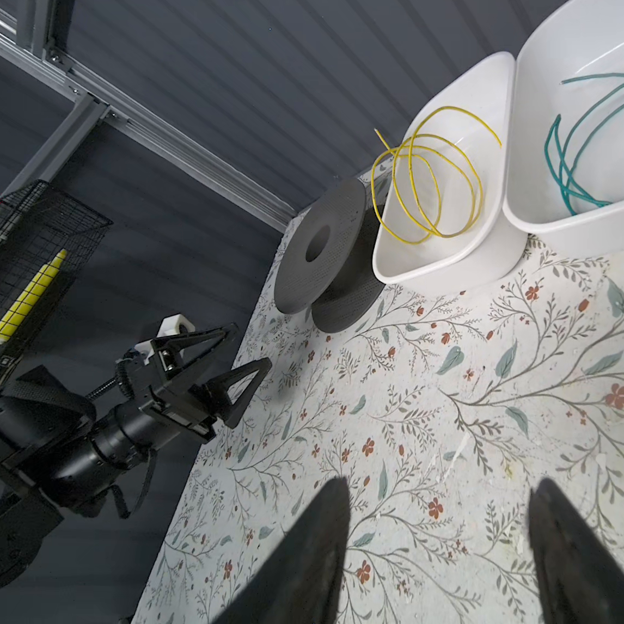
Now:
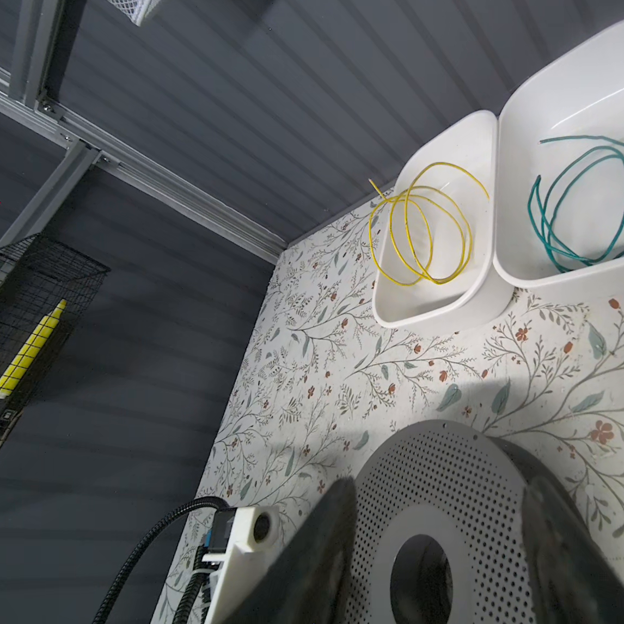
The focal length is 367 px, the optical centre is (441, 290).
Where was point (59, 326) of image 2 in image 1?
[58, 275]
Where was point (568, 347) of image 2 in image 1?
[583, 305]
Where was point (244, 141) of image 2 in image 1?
[251, 97]
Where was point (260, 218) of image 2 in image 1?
[269, 183]
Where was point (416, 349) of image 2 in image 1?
[418, 311]
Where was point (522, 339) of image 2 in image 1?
[532, 298]
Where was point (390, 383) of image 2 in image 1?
[390, 346]
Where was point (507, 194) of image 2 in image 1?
[521, 137]
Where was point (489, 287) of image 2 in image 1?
[497, 236]
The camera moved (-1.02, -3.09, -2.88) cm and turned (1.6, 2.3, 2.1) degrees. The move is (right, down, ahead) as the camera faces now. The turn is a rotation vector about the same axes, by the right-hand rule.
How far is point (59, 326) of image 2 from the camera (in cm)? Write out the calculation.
In image 1: (58, 275)
Lens distortion: small
Corrected for the turn = (58, 275) rotated by (-1.6, -2.3, -2.1) degrees = (26, 300)
Shift in x = 26 − 59 = -33 px
Pixels from centre = 26 − 441 = -415 px
Depth = (focal length × move right − pixels from centre × move ahead) ÷ shift = (367 × (-1.02) − (-415) × (-2.88)) ÷ (-33) = (-374.34 − 1195.2) ÷ (-33) = -1569.54 ÷ (-33) = 47.6 cm
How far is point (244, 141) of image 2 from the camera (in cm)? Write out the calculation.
In image 1: (251, 97)
Lens distortion: small, but non-square pixels can throw off triangulation
Estimated depth ≈ 65.3 cm
